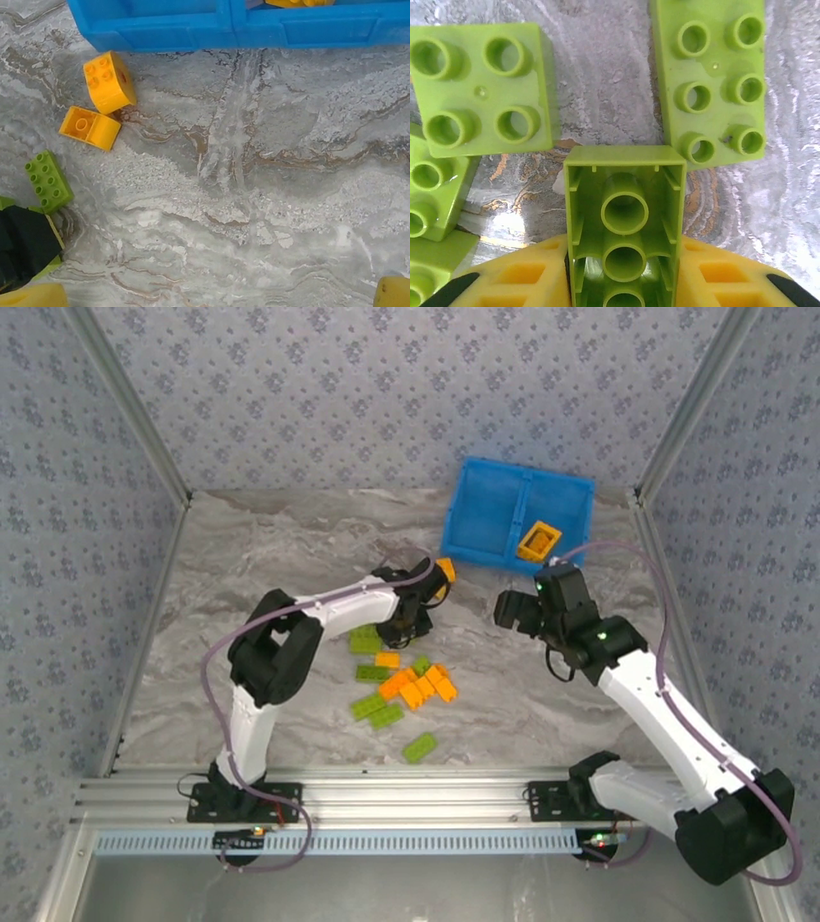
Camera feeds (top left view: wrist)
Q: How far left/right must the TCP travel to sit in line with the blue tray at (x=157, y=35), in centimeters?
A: Left by 5.4cm.
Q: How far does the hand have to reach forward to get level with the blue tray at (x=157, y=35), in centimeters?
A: 24.8cm.
